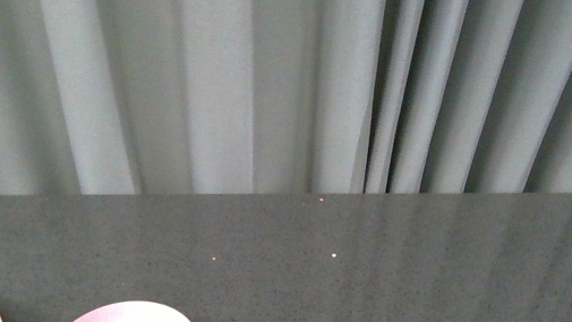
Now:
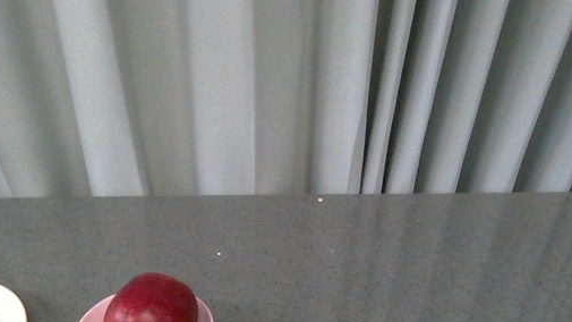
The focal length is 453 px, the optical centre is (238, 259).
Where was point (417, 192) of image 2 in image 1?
[423, 191]
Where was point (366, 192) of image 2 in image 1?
[370, 191]
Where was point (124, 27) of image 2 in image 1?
[113, 15]
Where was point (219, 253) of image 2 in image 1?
[214, 257]
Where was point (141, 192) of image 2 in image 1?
[132, 189]
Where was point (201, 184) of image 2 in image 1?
[196, 181]
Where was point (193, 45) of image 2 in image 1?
[187, 35]
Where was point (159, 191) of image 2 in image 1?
[151, 188]
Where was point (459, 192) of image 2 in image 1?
[467, 192]
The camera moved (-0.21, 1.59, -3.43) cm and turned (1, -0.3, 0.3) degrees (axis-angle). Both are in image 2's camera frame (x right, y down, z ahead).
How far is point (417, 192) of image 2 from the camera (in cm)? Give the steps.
Same point in image 1: (423, 191)
Lens distortion: small
Without the rotation = (423, 191) rotated by (-1, 0.3, -0.3) degrees = (425, 198)
Shift in x = 425 − 417 = 8 px, too small to triangulate
Depth by eye ≈ 74.5 cm
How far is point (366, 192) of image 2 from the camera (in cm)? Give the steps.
Same point in image 1: (370, 191)
Lens distortion: small
Without the rotation = (370, 191) rotated by (-1, 0.3, -0.3) degrees = (372, 198)
Shift in x = 372 − 366 = 6 px, too small to triangulate
Depth by eye ≈ 72.4 cm
